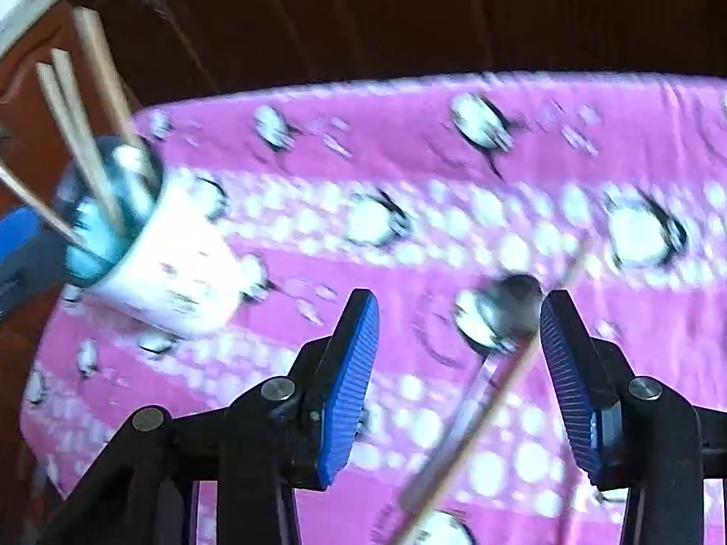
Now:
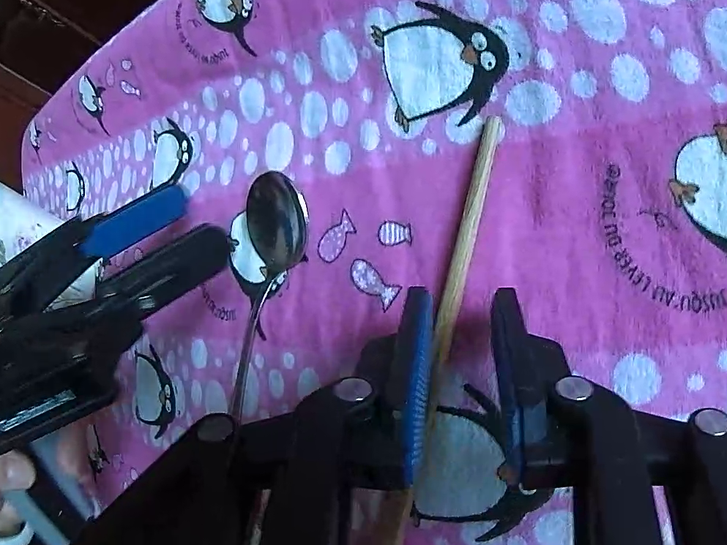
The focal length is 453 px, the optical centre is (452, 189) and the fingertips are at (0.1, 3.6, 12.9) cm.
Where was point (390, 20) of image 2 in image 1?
[619, 196]
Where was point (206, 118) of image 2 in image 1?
[430, 205]
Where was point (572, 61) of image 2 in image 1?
[720, 254]
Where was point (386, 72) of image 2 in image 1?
[610, 229]
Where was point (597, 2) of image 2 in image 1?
out of view
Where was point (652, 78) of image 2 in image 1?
out of view
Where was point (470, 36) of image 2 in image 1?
[668, 224]
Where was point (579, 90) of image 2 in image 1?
[721, 271]
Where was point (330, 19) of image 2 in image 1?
[573, 178]
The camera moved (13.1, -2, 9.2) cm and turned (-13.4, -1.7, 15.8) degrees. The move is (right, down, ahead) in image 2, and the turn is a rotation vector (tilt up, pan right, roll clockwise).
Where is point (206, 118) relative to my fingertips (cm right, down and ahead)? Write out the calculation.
In image 1: (430, 205)
Lens distortion: too large to triangulate
Estimated depth ≈ 23.4 cm
Right of the camera ≈ -14.4 cm
Down from the camera ≈ -4.2 cm
From the fingertips = (right, down, depth) - fingertips = (-14.4, -4.2, 23.4) - (0.1, 3.6, 12.9) = (-14.5, -7.8, 10.5) cm
Is that point where the fingertips would close? no
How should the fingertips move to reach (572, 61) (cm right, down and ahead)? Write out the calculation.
In image 1: (720, 254)
Lens distortion: too large to triangulate
Estimated depth ≈ 14.5 cm
Right of the camera ≈ 4.0 cm
Down from the camera ≈ -4.3 cm
From the fingertips = (right, down, depth) - fingertips = (4.0, -4.3, 14.5) - (0.1, 3.6, 12.9) = (3.9, -7.9, 1.6) cm
Is that point where the fingertips would close? no
